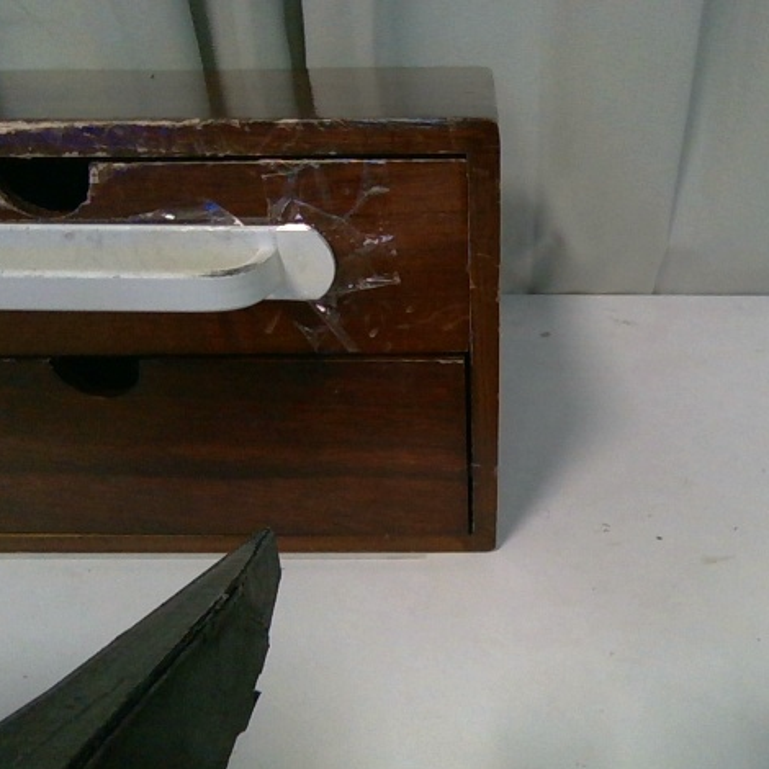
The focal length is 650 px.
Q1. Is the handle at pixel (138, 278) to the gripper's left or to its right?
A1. Left

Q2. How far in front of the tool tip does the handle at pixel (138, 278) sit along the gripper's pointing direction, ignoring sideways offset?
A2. ~5.5 inches

